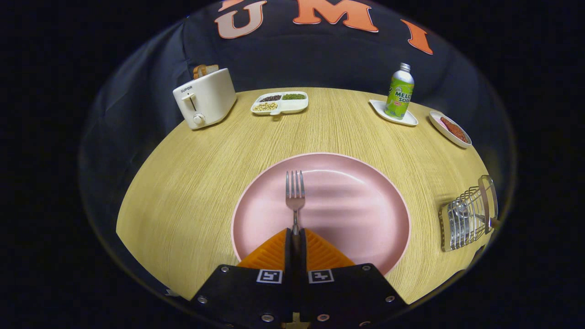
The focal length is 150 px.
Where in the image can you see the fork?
[295,195]

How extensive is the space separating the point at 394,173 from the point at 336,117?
0.214m

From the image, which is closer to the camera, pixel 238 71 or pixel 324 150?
pixel 324 150

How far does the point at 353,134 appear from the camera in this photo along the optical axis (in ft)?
0.951

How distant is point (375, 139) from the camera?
0.275 metres

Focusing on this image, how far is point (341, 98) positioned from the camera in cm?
44.1

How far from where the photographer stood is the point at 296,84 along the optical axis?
60.4cm

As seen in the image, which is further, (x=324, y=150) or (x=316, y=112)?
(x=316, y=112)

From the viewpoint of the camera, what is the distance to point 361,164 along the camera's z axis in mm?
193

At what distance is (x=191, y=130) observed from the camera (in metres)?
0.371

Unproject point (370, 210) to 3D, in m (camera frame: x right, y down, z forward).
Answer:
(0.095, 0.059, 0.169)

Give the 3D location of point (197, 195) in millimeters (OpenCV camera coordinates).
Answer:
(-164, 47, 208)

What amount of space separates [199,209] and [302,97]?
43.1 cm

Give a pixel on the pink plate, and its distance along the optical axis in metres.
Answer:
(365,183), 0.192 metres

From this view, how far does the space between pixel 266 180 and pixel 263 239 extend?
8.7cm

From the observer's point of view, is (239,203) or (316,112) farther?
(316,112)

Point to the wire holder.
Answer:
(466, 219)

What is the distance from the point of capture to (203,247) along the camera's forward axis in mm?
148

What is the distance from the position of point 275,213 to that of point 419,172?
26.1cm

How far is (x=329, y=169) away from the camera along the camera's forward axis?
215 mm
